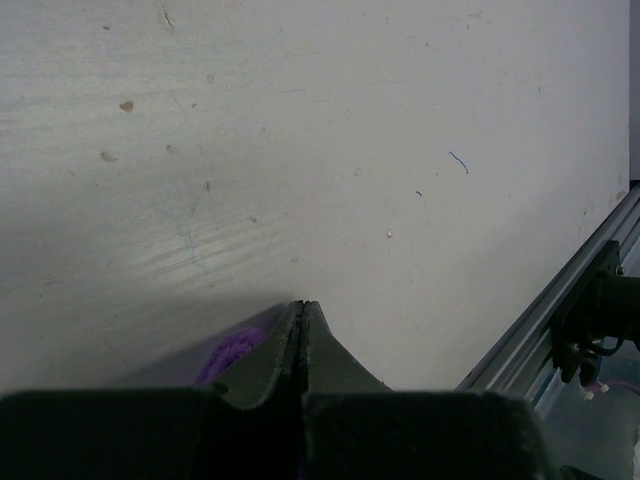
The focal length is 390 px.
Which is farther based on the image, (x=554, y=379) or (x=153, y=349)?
(x=554, y=379)

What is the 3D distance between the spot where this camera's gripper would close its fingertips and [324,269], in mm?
20

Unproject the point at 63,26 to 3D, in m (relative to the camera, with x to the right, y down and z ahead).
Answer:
(-0.066, -0.054, 0.097)

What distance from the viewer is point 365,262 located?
0.583 feet

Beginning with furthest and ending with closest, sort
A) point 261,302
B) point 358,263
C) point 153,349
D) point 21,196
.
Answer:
point 358,263 > point 261,302 > point 153,349 > point 21,196

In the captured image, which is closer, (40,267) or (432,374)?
(40,267)

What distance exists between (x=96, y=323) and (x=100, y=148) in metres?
0.048

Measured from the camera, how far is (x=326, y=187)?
6.26 inches

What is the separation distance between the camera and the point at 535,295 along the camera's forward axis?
0.321 metres

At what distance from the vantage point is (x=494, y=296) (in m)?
0.270

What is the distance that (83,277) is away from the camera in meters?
0.103

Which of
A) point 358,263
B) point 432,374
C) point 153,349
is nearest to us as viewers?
point 153,349

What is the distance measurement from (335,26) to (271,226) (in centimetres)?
8.6

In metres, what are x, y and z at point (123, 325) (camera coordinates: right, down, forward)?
(-0.058, 0.024, 0.111)

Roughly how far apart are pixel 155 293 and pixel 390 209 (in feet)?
0.371

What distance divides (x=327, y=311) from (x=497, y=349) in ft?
0.564

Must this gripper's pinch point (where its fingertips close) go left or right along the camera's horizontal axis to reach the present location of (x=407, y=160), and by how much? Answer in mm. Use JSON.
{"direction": "right", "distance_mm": 48}

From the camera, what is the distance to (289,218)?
14.8 centimetres

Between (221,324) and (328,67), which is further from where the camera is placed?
(328,67)

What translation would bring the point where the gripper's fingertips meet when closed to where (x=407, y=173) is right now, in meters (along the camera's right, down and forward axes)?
(0.049, -0.059, 0.046)

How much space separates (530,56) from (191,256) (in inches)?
11.44

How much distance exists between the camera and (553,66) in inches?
12.43

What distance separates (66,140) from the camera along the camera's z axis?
0.324ft

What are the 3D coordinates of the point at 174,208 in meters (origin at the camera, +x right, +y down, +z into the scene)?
(-0.046, -0.011, 0.118)

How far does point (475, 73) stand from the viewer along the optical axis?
233mm

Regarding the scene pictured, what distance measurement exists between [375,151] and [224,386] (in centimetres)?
13.2

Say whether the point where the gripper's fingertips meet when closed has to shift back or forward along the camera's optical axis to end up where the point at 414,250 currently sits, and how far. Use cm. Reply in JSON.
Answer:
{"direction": "forward", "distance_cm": 5.4}
